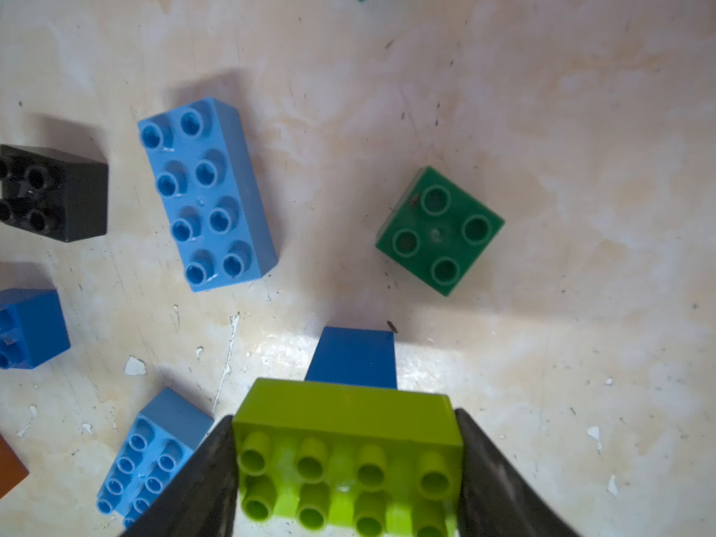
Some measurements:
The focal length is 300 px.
greater camera distance (the lime green brick @ x=347, y=446, the surface at x=148, y=381):
surface at x=148, y=381
the surface at x=519, y=291 depth (inches):
5
the lime green brick @ x=347, y=446 → the light blue oblong brick @ x=154, y=455 length (inches):
5
depth reading for the light blue oblong brick @ x=154, y=455 (inches):
6
